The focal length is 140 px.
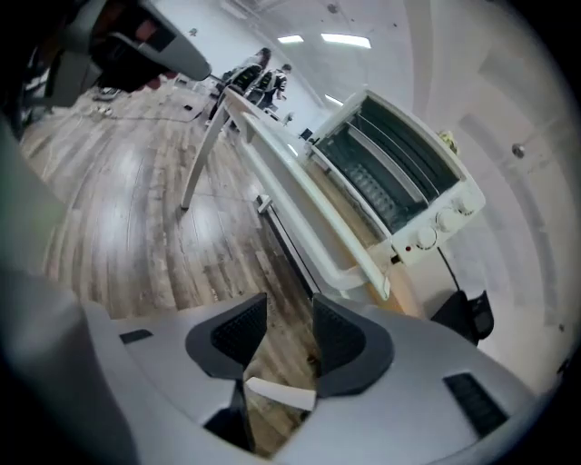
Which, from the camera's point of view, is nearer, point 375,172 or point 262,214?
point 375,172

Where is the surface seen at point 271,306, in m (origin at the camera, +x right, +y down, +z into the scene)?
(-0.132, 0.522, 0.851)

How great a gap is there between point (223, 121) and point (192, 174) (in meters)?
0.36

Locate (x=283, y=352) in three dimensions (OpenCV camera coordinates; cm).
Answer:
(-4.8, 76.8, 68.3)

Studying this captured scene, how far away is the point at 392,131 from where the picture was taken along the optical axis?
27.6 centimetres

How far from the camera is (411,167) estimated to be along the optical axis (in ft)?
0.81

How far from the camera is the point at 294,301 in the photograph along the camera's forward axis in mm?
998

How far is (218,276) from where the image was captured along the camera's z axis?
73.7cm

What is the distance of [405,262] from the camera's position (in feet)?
0.83

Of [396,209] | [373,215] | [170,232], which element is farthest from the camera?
[170,232]

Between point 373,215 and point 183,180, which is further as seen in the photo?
point 183,180

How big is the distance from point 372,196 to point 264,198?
3.758ft

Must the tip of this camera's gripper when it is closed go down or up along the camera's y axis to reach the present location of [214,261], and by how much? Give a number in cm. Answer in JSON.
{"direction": "down", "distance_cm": 14.4}

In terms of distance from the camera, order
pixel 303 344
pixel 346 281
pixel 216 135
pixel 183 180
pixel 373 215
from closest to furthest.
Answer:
pixel 346 281 → pixel 373 215 → pixel 216 135 → pixel 303 344 → pixel 183 180

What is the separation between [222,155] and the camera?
1.53m

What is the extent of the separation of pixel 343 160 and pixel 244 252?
0.85 metres

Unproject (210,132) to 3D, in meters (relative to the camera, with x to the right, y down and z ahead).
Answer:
(-0.382, -0.457, 0.509)

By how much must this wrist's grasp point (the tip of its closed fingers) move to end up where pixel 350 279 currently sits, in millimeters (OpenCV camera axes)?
(68, -1, 24)

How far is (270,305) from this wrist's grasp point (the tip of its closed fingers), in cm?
88.1

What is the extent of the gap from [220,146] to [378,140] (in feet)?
6.63

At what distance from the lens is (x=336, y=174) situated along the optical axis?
330mm

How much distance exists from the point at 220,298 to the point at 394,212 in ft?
3.02

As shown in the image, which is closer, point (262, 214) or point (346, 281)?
point (346, 281)

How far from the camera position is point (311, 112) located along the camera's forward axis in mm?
4858

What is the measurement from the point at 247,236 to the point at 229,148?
1529 millimetres

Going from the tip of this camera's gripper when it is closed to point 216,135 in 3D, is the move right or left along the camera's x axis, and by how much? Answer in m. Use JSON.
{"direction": "left", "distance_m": 0.355}

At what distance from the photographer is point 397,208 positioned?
0.42m
